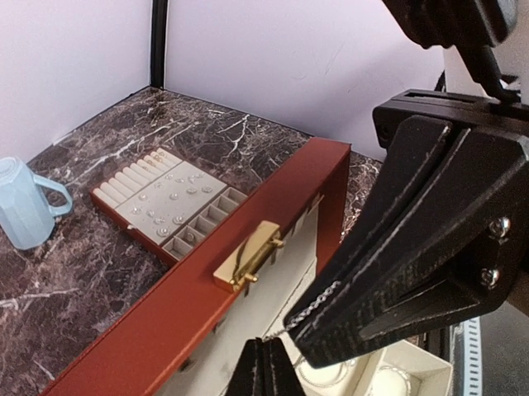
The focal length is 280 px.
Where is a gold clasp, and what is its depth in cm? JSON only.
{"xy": [240, 268], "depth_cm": 9.4}
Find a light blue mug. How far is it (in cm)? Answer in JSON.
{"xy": [28, 216], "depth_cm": 27.7}
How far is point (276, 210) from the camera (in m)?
0.127
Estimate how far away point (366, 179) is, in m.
0.542
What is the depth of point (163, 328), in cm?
8.0
